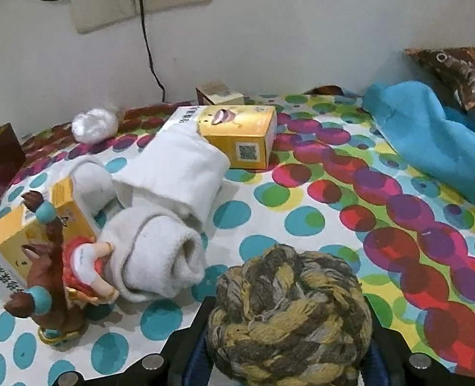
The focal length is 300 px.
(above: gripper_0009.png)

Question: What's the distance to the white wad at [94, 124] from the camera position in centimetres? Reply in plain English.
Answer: Its depth is about 27.1cm.

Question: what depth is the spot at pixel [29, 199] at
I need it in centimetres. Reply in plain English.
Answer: 11.6cm, roughly.

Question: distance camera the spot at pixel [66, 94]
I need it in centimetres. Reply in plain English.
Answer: Close to 34.5cm.

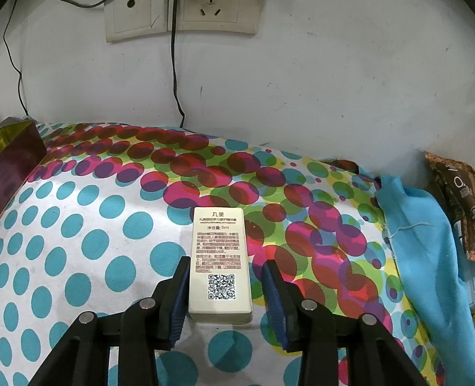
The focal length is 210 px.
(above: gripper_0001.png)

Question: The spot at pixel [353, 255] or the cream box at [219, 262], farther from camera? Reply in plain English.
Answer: That's the spot at pixel [353, 255].

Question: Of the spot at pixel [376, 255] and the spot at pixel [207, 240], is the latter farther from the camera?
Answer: no

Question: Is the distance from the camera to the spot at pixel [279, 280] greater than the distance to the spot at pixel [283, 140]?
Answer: no

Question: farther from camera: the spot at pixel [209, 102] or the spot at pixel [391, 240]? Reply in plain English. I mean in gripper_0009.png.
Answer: I think the spot at pixel [209, 102].

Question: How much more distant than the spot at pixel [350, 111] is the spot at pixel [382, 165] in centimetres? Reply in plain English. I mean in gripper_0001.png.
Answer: Close to 2.3cm.

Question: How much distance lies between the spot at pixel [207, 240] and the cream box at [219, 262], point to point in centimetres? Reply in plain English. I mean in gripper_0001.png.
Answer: It comes to 1.4cm.

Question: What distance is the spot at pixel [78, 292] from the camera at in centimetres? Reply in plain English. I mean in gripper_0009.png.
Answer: 12.1cm or so.

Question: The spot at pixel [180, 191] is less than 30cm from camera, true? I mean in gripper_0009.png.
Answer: yes

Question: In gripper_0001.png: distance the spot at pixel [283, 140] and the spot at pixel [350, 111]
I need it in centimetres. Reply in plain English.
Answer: Around 6.9cm.

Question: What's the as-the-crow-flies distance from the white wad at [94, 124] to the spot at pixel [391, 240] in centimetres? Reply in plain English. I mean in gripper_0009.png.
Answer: ~27.6cm

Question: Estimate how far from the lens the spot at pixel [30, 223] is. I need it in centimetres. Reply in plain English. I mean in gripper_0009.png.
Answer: Its depth is about 13.4cm.

